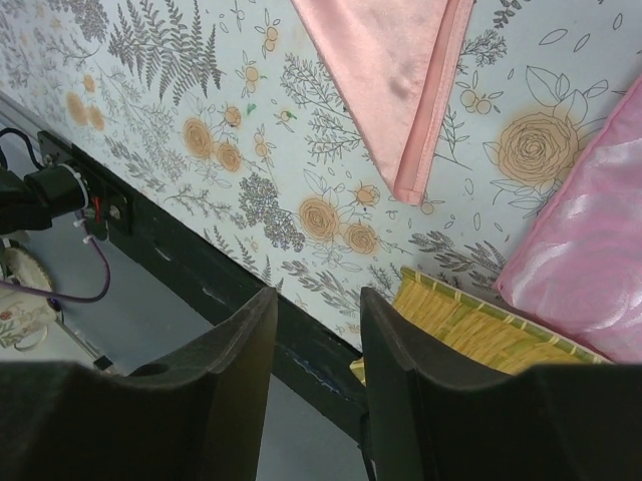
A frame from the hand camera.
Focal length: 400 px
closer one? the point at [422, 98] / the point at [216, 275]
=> Between the point at [422, 98] and the point at [216, 275], the one more in the foreground is the point at [422, 98].
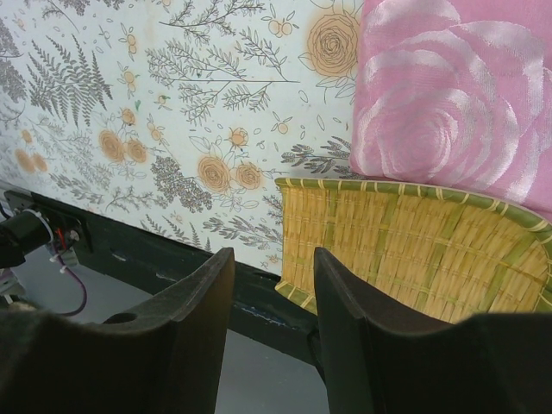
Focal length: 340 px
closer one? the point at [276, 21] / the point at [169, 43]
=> Between the point at [276, 21] and the point at [169, 43], the one more in the foreground is the point at [276, 21].
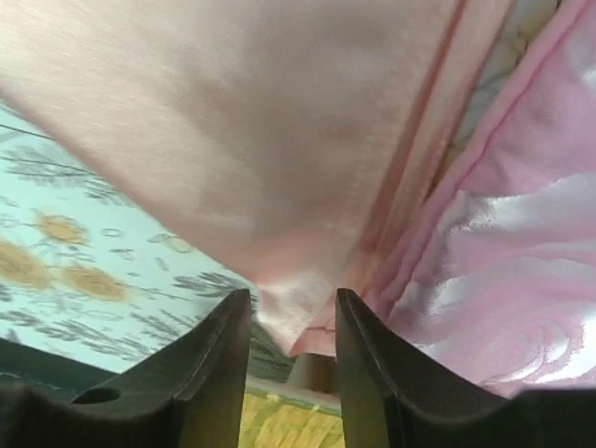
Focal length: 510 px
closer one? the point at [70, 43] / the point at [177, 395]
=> Between the point at [70, 43] and the point at [177, 395], the one more in the foreground is the point at [177, 395].
